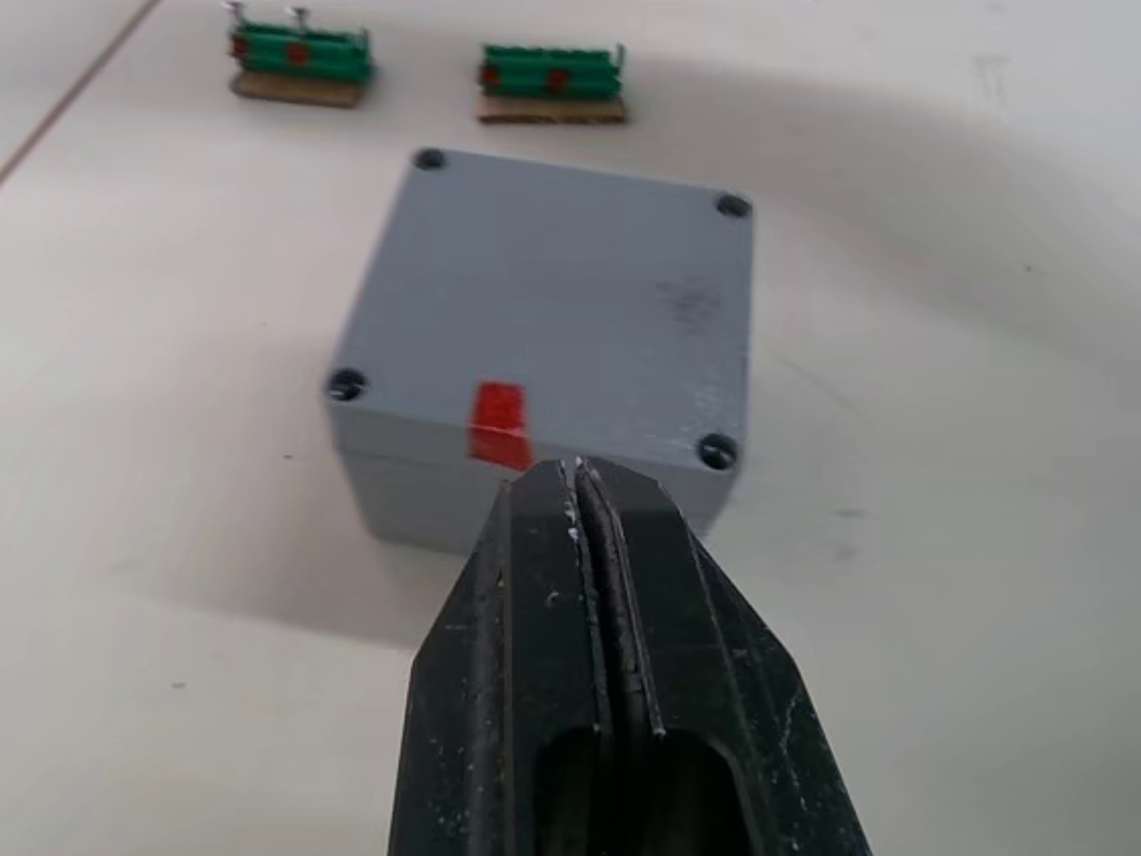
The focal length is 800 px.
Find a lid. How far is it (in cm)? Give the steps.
Position in the image: (557, 304)
Edge pixels: (356, 302), (746, 323)
Span in the image = √((746 − 356)² + (323 − 302)²) = 391 px
Real span ≈ 7.6 cm
Depth = focal length × real span ÷ span in the image = 800 × 7.6 ÷ 391 = 15.5 cm
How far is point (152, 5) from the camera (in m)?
0.312
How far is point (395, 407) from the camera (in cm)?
14.2
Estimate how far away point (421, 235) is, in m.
0.166
